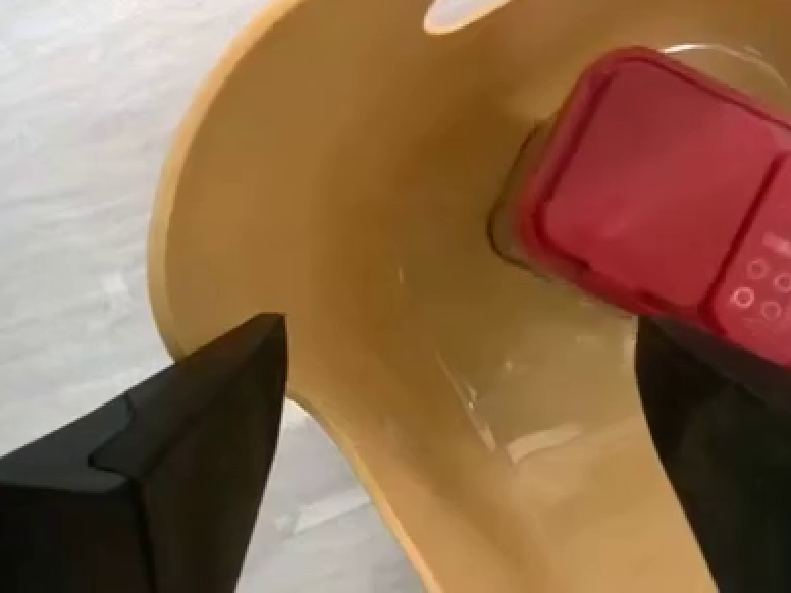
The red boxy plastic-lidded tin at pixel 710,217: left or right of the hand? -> right
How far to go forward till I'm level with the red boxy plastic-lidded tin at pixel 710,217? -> 2 centimeters
